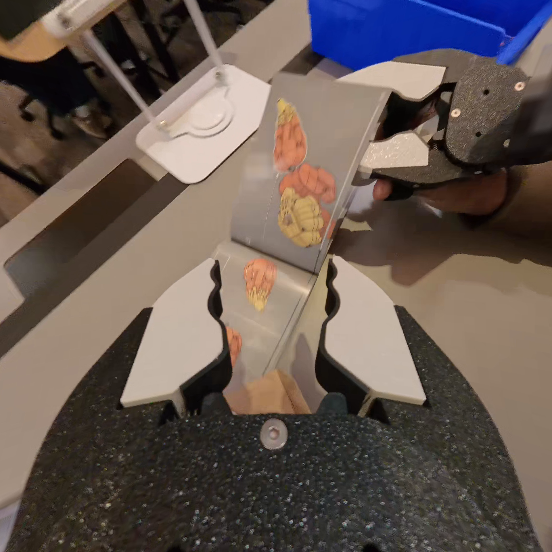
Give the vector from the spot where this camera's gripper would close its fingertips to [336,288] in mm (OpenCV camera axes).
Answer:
(27, 15, -44)

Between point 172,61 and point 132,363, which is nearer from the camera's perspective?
point 132,363

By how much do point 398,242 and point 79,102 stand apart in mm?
2113

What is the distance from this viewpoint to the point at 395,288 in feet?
0.907

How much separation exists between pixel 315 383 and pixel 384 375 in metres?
0.212

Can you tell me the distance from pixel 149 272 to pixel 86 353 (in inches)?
4.98

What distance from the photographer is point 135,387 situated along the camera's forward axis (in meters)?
0.063

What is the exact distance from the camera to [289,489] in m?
0.042

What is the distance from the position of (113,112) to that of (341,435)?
7.738 ft

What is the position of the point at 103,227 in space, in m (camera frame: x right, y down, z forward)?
(-0.263, -0.074, 0.353)

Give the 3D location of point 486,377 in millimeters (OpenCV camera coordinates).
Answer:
(216, 105, 239)

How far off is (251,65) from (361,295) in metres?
0.514

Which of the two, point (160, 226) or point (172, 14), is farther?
point (172, 14)

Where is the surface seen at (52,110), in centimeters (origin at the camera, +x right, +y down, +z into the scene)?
(-140.3, -104.0, 145.4)

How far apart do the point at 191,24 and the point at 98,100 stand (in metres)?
1.042

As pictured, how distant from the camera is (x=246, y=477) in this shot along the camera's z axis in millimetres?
44

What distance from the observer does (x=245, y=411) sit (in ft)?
0.827

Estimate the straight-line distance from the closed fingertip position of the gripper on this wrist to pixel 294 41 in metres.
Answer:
0.508

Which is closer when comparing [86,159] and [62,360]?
[62,360]

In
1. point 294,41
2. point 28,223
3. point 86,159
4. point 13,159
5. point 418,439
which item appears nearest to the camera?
point 418,439

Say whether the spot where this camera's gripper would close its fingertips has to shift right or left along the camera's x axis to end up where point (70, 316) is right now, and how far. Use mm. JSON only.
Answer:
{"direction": "left", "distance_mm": 279}

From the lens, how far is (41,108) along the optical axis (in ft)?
5.880

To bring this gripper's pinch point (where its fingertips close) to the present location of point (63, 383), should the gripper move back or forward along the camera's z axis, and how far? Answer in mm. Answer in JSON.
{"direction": "forward", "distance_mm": 144}

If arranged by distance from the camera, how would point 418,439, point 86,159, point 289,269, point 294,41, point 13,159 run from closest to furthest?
point 418,439 < point 289,269 < point 86,159 < point 294,41 < point 13,159

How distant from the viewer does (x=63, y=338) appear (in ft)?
1.005

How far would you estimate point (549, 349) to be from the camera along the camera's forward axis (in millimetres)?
240

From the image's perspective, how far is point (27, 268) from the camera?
0.347 metres
